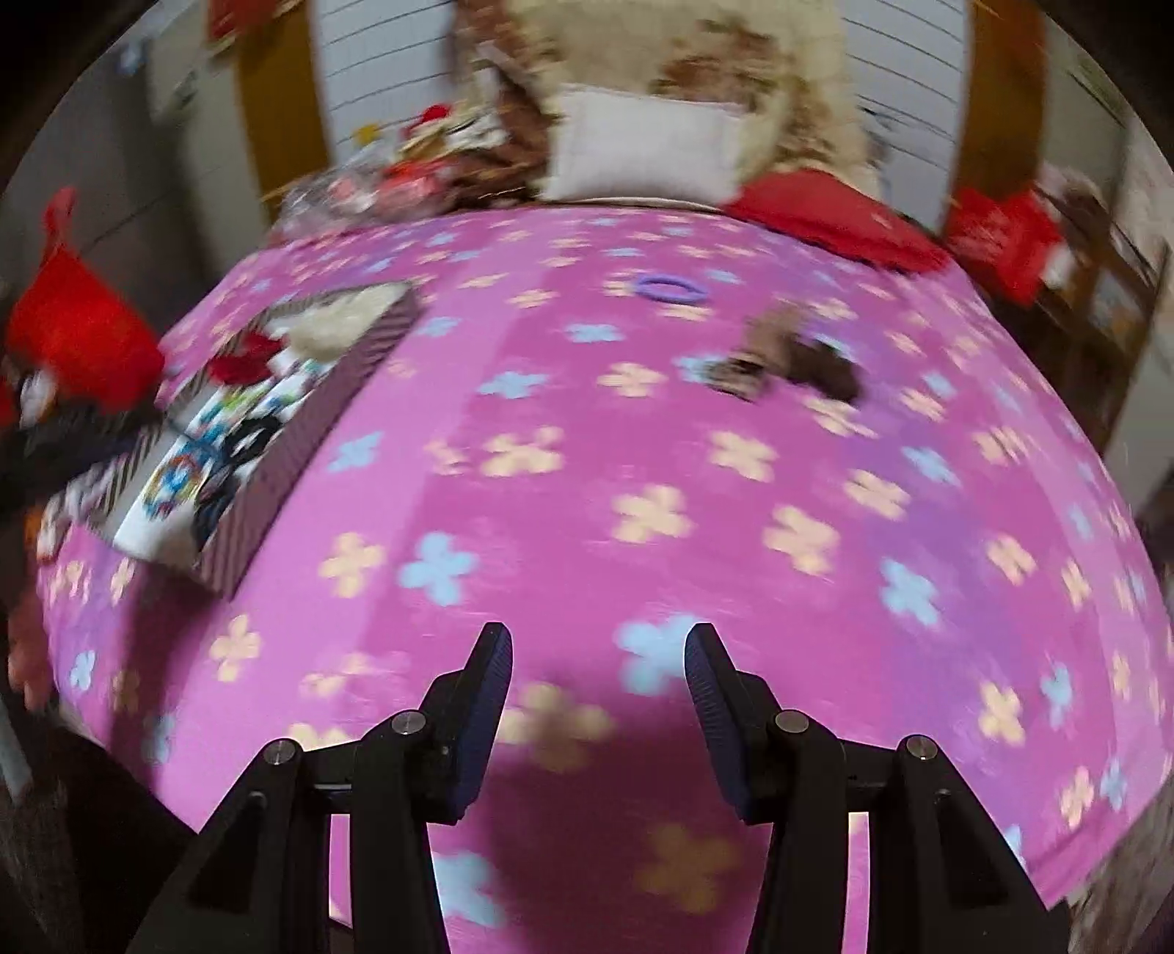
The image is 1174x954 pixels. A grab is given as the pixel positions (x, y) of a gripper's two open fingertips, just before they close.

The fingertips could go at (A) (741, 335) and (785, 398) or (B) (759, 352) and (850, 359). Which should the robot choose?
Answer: A

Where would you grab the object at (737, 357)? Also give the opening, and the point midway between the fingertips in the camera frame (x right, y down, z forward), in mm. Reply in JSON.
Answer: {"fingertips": [[724, 341], [776, 398]], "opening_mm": 77, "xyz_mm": [116, -112, 306]}

